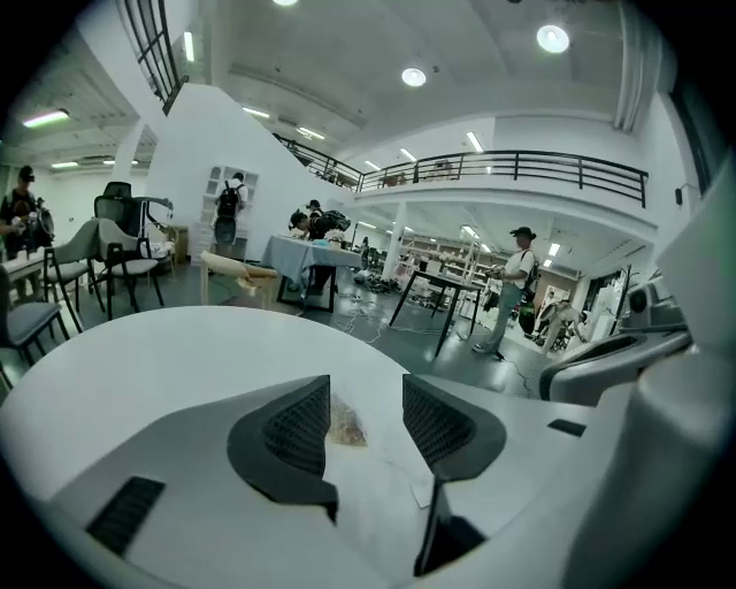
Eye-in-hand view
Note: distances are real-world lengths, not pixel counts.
Please give distance of the spot at (499, 222) from the spot at (263, 244). 616 centimetres
Please compare the spot at (499, 222) and the spot at (347, 319) and say which is nearer to the camera. The spot at (347, 319)
Check: the spot at (263, 244) nearer than 600 centimetres to camera? Reply YES or NO. YES
How distant is the spot at (347, 319) from the spot at (457, 333)? 176 centimetres
How far is the spot at (515, 214) from me, looking through this camera? 310 centimetres
